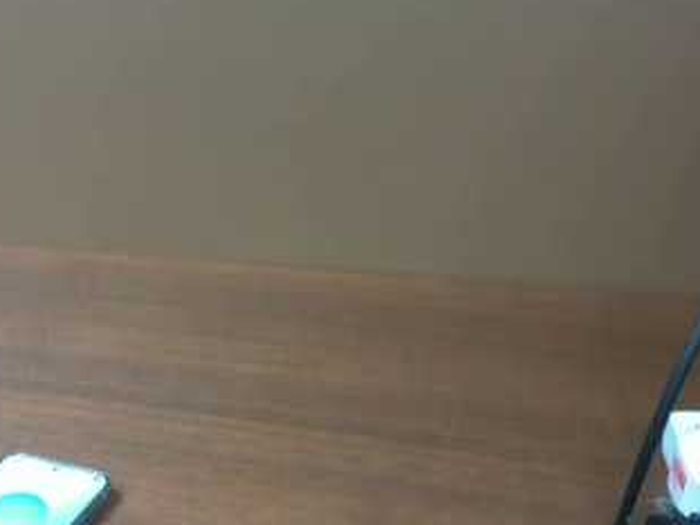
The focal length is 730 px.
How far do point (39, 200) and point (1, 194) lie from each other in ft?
0.131

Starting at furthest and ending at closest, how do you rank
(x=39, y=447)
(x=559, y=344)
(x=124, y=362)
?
(x=559, y=344) → (x=124, y=362) → (x=39, y=447)

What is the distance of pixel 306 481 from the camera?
1.282 feet

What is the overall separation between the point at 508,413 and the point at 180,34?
1.281 ft

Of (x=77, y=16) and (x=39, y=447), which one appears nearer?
(x=39, y=447)

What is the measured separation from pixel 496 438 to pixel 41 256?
1.501 ft

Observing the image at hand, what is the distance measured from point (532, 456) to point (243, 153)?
0.350 m

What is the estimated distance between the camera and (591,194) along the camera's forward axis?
60.4cm

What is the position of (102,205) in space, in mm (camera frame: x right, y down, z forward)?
(-232, -54, 664)

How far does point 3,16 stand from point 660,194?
563 millimetres

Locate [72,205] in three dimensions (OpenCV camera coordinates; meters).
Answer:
(-0.262, -0.054, 0.668)

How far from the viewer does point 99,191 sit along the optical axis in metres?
0.658

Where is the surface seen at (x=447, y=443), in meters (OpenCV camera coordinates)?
(0.056, 0.105, 0.427)

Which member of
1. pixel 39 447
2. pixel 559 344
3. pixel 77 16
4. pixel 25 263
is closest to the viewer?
pixel 39 447

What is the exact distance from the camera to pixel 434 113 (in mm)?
592

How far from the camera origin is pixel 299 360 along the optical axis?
0.508m

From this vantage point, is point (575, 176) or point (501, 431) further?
point (575, 176)

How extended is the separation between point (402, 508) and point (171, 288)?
0.315 meters

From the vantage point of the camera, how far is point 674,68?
558mm

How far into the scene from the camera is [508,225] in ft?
2.044

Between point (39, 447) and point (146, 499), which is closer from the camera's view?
point (146, 499)

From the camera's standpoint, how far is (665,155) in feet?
1.920

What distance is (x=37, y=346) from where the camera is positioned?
0.511 meters
